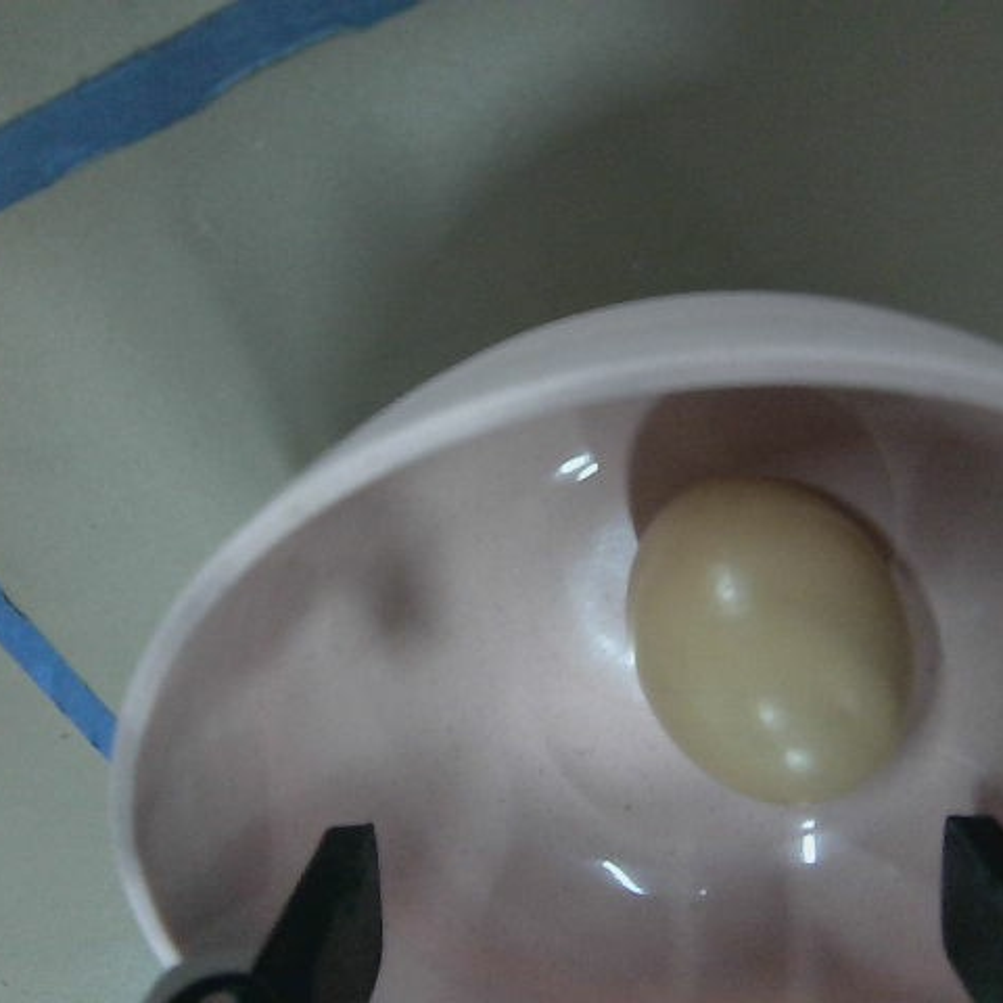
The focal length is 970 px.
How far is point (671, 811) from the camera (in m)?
0.18
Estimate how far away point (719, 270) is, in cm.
14.7
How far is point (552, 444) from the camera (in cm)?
15.6
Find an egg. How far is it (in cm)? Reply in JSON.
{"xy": [765, 604], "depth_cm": 14.2}
